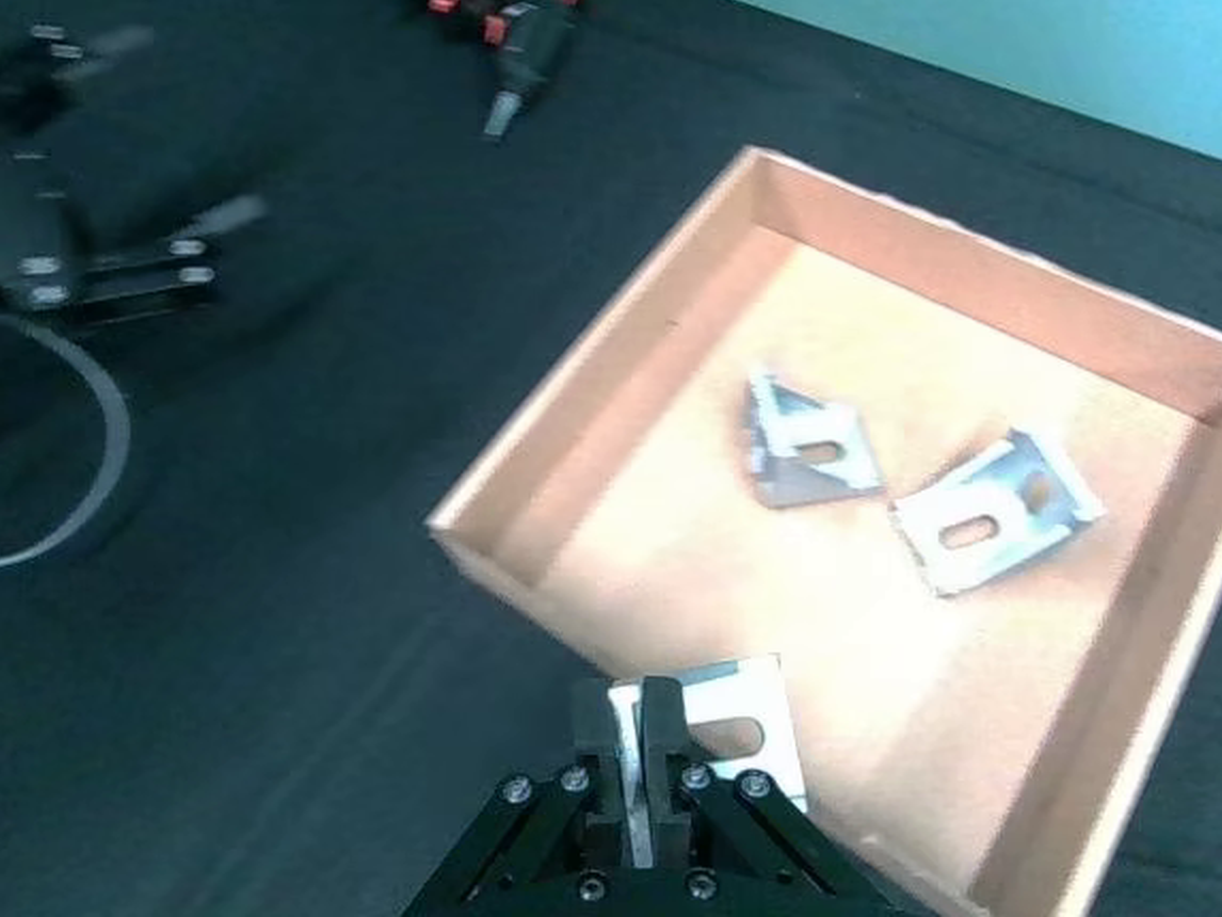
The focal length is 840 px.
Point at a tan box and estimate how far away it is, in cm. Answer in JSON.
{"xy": [982, 726], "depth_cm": 25.6}
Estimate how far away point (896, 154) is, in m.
0.382
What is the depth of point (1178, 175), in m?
0.358
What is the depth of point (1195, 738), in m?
0.250
